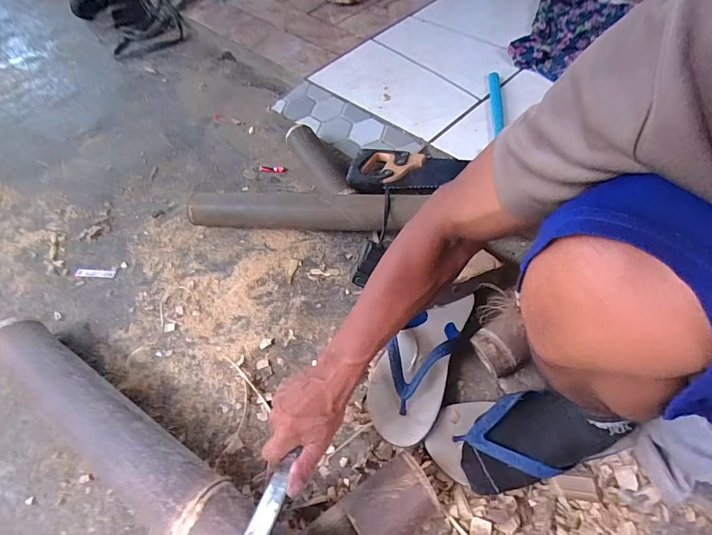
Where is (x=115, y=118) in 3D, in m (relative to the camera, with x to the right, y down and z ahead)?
(-0.655, -0.405, 1.050)

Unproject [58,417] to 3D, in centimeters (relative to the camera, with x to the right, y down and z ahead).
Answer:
(-40.0, 20.1, 51.8)

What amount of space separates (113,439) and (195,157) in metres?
0.66

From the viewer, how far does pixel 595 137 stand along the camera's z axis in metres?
0.19

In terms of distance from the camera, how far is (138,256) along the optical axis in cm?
78.8

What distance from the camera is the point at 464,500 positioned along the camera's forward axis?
0.51m

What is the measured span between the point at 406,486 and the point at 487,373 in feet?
0.69

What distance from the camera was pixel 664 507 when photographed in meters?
0.48

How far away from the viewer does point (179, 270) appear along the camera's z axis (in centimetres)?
75.7

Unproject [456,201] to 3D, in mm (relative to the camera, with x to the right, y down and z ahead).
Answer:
(95, -63, 365)

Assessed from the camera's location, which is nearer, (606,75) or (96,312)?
(606,75)

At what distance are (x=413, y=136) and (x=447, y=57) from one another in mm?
361

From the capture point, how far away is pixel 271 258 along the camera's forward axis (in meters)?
0.76

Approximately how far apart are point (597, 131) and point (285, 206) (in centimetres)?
59.7

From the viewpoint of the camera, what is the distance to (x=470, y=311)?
62.8cm

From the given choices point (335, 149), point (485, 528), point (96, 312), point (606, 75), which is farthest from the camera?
point (335, 149)

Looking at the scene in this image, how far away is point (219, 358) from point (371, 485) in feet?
1.05

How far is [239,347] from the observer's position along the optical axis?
0.66 meters

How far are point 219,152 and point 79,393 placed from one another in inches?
24.04

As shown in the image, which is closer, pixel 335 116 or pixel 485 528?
pixel 485 528

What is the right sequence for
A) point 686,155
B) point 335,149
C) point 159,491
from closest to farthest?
1. point 686,155
2. point 159,491
3. point 335,149

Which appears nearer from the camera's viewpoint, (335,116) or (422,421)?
(422,421)

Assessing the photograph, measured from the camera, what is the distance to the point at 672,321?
0.16m
